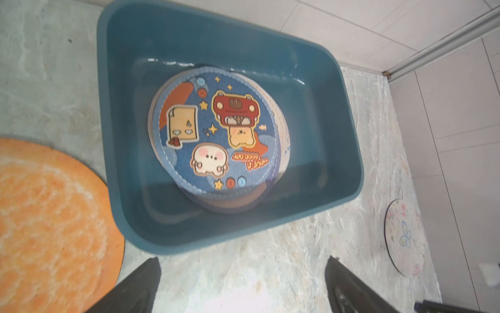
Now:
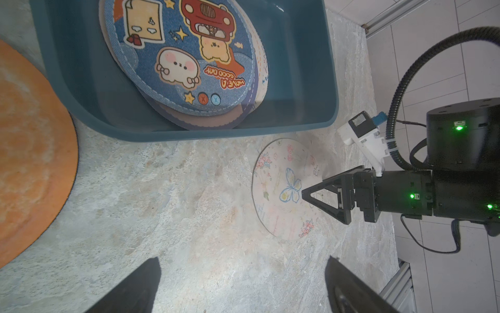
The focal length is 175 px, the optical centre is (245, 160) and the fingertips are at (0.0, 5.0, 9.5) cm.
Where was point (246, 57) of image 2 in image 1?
[270, 136]
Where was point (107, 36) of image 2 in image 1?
[153, 140]
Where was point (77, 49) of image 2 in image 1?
[130, 158]
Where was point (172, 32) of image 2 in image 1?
[205, 129]
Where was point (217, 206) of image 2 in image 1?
[241, 283]
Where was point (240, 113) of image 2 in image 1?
[264, 188]
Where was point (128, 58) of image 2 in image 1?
[169, 158]
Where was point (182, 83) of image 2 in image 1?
[213, 172]
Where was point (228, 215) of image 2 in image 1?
[253, 291]
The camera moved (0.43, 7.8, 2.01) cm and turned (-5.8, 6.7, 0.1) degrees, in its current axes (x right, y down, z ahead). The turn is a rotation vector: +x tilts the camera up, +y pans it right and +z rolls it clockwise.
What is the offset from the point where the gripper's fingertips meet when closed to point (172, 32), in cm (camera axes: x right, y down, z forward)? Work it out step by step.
Match in image 1: (205, 129)
Lens distortion: small, but non-square pixels can throw off triangulation
Depth by eye: about 20.7 cm
Right of the camera: about -8.6 cm
Down from the camera: about -14.3 cm
Offset = (right, down, depth) - fingertips = (-8.6, -14.3, 20.7) - (0.0, 5.0, 9.5) = (-8.6, -19.3, 11.2) cm
Between the fingers? no
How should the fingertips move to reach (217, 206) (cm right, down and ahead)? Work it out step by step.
Match in image 1: (241, 283)
Lens distortion: small, but non-square pixels can throw off triangulation
Depth by eye: about 24.1 cm
Right of the camera: about -3.9 cm
Down from the camera: about 5.9 cm
Offset = (right, down, depth) - fingertips = (-3.9, 5.9, 24.1) - (0.0, 5.0, 9.5) = (-3.9, 0.9, 14.6) cm
Between the fingers? no
